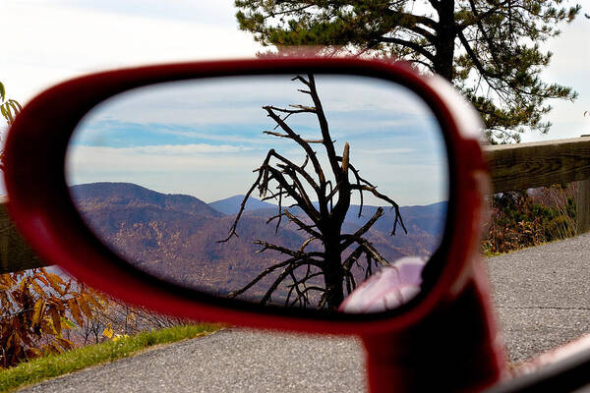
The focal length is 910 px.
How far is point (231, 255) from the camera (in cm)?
46.1
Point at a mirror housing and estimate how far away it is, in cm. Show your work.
Pixel: (154, 294)
Edges: (9, 184), (481, 203)
Apparent span = √((481 - 9)² + (203 - 184)²) = 472 px
Real span ≈ 22.0 cm
Distance = focal length · real span / apparent span = 910 · 22.0 / 472 = 42.4 cm
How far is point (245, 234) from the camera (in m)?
0.473
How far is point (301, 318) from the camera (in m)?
0.430
